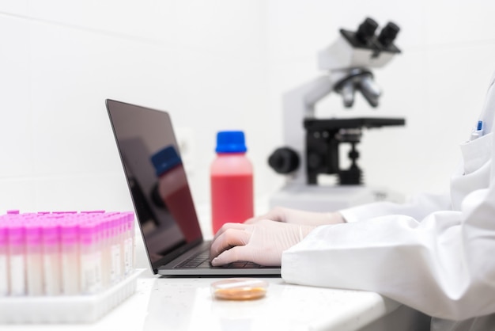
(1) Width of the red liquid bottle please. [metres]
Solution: 0.07 m
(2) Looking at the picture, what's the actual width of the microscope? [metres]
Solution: 0.23 m
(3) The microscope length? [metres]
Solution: 0.38 m
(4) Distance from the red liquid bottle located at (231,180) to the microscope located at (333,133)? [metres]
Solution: 0.34 m
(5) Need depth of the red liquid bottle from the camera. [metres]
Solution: 1.38 m
